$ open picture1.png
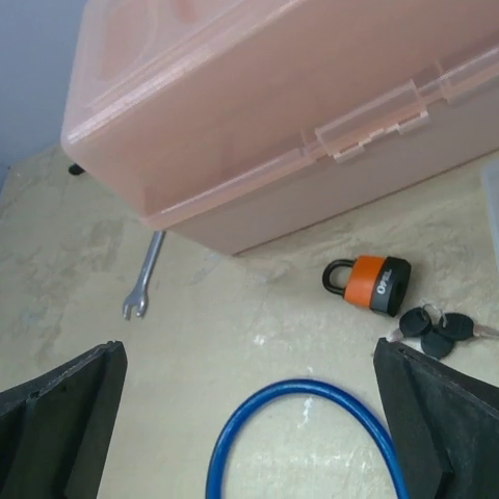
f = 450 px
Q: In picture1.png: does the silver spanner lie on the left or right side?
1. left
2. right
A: 1. left
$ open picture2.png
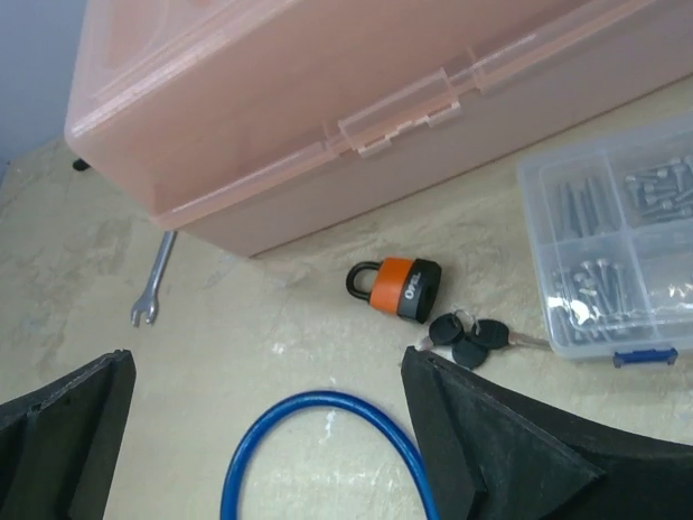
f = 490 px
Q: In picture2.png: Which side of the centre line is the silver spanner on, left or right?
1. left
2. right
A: 1. left
